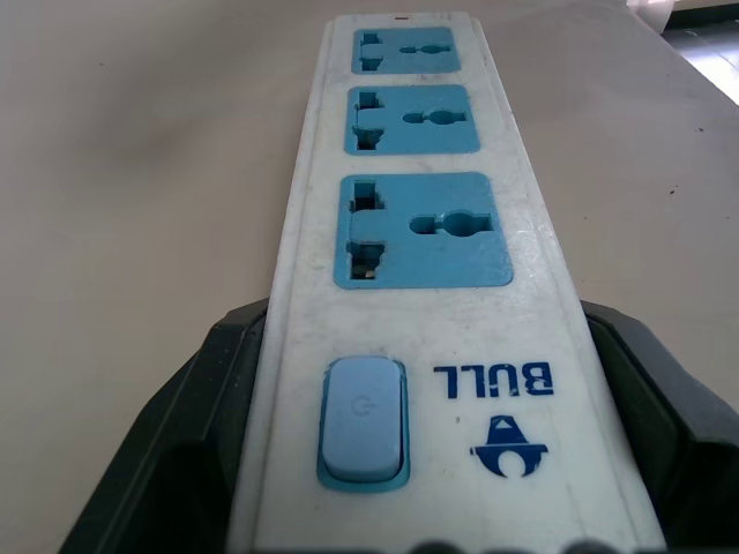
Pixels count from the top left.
Pixel (535,299) lies at roughly 8 cm from the camera.
Of the two, pixel (719,136) and pixel (397,68), the farther is pixel (719,136).
Seen from the camera, pixel (500,463) lies at a depth of 6 cm.
